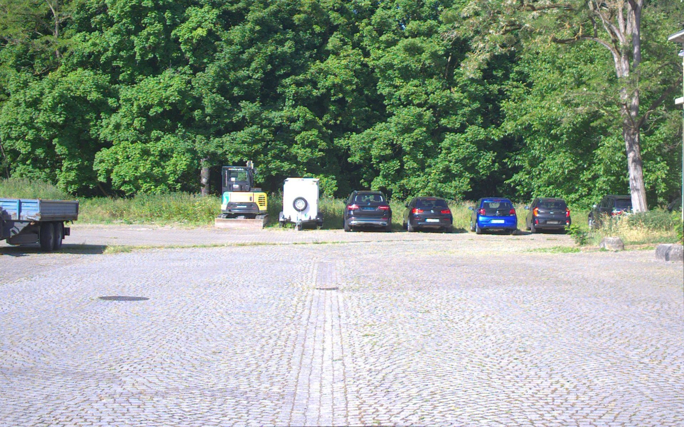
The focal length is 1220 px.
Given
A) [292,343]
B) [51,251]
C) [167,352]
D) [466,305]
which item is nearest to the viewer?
[167,352]

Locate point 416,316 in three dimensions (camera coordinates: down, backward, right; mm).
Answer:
(1395, -15916, 999)

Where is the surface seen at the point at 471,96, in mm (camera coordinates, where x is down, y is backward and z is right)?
(-5563, -60931, 6578)

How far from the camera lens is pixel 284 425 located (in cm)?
833

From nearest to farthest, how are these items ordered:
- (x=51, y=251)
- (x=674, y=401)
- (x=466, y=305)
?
1. (x=674, y=401)
2. (x=466, y=305)
3. (x=51, y=251)

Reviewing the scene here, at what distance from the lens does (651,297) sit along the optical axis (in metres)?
18.1

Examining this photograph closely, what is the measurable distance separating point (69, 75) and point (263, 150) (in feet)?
35.7

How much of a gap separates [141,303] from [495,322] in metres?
5.25

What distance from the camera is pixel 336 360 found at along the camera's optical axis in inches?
465

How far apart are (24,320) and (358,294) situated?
7007mm

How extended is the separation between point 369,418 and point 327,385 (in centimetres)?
175

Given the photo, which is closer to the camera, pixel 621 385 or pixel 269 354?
pixel 621 385

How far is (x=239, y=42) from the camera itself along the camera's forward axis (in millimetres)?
60516

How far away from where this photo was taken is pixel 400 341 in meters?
13.0

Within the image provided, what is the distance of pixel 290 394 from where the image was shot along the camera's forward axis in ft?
31.5

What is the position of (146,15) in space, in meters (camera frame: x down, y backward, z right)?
(-9.69, -61.30, -9.70)

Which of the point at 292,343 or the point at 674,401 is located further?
the point at 292,343

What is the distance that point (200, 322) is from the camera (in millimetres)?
14649

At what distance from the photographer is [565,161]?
58.3 m

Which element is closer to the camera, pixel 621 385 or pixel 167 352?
pixel 621 385

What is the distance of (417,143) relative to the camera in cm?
6062

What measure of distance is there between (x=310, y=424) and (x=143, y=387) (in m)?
1.88

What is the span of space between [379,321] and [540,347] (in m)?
3.44
